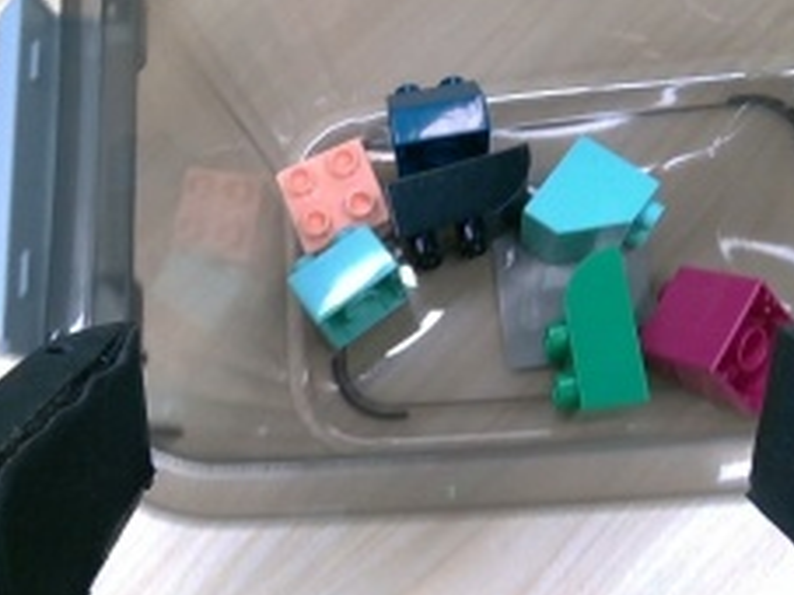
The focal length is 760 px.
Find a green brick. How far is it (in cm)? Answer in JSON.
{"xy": [603, 330], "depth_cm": 22.7}
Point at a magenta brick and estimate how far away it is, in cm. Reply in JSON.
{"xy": [715, 330], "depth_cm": 22.4}
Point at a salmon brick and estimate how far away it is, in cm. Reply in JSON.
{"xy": [337, 190], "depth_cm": 25.8}
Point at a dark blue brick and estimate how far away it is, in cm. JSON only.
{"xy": [438, 120], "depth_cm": 24.7}
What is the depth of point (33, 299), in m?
0.163
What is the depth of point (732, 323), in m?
0.222
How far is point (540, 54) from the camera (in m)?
0.286
